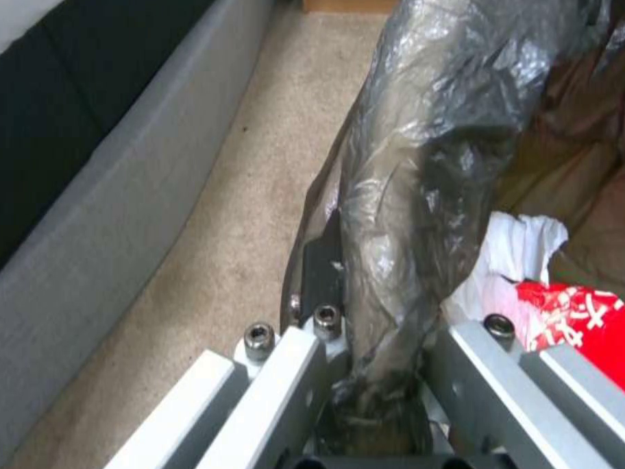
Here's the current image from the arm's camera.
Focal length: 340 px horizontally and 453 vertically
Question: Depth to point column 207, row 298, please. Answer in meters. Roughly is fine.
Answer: 0.56 meters.

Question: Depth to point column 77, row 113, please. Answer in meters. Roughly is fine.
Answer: 0.41 meters.

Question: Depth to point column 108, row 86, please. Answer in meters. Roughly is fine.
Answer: 0.45 meters.

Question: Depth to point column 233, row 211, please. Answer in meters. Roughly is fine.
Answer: 0.65 meters.

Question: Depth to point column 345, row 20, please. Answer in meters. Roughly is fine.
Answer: 0.98 meters.

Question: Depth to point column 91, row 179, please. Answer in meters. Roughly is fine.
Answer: 0.44 meters.

